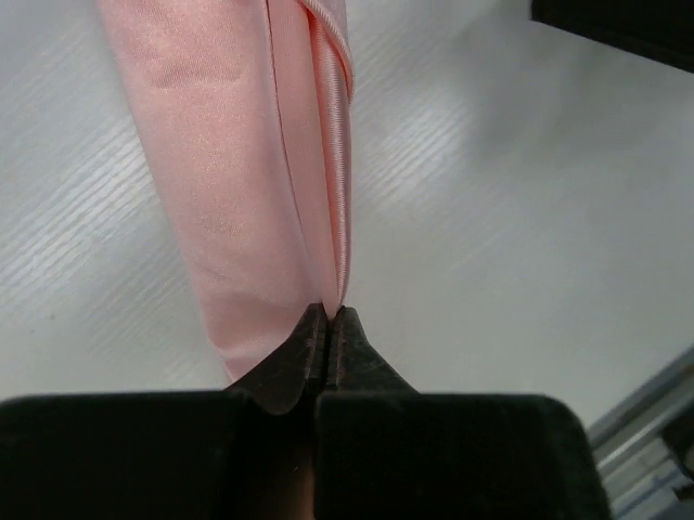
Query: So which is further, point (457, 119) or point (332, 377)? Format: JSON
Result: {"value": "point (457, 119)"}
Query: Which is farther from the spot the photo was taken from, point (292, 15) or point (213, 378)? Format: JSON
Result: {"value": "point (213, 378)"}
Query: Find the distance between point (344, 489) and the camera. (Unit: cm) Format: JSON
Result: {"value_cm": 3.0}
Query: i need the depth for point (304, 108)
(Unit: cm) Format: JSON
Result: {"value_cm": 13.7}
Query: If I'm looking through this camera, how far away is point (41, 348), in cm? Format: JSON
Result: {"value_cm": 17.8}
